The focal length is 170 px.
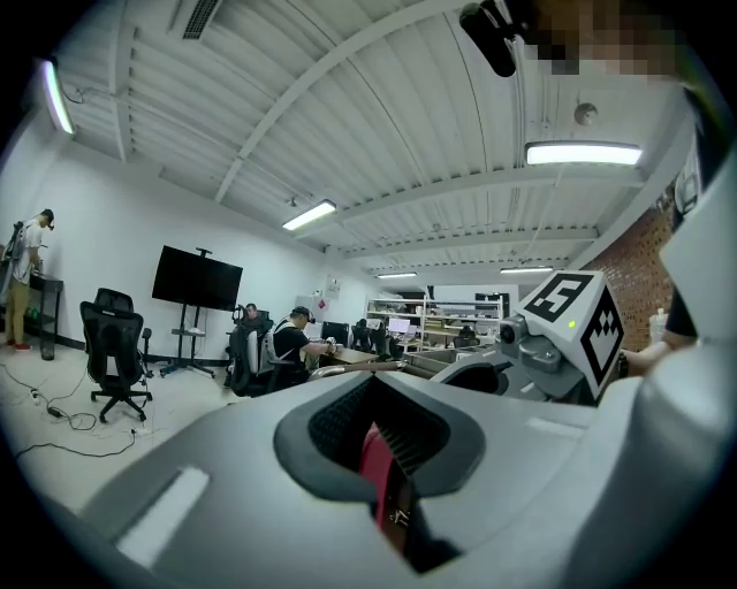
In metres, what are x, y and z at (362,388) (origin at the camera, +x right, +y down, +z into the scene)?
(-0.005, 0.058, 0.089)

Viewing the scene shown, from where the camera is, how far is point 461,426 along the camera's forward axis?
0.160ft

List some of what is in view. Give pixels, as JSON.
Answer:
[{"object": "cloth", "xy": [378, 466]}]

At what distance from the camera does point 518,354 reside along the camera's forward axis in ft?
0.412

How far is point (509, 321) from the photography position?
14.1 centimetres

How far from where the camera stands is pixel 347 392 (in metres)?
0.079

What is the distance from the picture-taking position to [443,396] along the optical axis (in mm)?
69

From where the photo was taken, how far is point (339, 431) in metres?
0.072

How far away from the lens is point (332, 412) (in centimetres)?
6.9

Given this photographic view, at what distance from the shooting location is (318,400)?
0.225 feet

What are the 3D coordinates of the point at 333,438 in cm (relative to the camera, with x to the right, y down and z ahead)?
(-1.8, 7.5, 6.7)
